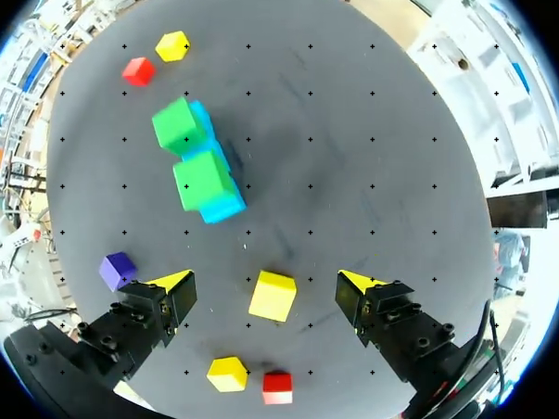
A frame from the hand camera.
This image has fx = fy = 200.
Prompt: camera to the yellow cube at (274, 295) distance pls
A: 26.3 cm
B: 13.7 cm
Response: B

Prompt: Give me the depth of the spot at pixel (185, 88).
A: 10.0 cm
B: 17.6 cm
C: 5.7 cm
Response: B

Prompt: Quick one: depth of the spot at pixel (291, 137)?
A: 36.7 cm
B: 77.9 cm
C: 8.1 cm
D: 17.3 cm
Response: D

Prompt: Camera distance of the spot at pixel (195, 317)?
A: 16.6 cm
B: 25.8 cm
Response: A

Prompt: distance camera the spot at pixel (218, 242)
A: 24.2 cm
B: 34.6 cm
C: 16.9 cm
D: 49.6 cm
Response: C

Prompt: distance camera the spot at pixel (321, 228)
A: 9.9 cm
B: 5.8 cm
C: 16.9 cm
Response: C

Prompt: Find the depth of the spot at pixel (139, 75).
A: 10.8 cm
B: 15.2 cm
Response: B

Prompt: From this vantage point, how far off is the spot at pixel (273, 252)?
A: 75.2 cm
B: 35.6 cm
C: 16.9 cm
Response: C

